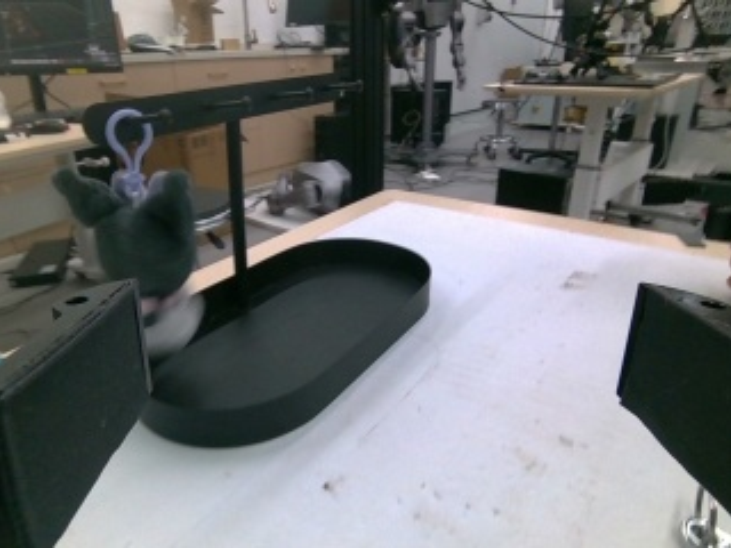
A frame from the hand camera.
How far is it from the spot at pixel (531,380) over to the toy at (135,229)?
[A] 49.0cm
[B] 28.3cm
B
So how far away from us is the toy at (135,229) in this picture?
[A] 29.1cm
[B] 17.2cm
A
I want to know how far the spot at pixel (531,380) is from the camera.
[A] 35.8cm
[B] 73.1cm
A
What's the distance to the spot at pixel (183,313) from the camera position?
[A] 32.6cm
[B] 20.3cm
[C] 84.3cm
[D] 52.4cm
A
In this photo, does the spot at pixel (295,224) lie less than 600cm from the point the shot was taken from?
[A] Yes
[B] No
A
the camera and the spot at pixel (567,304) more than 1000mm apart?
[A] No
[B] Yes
A
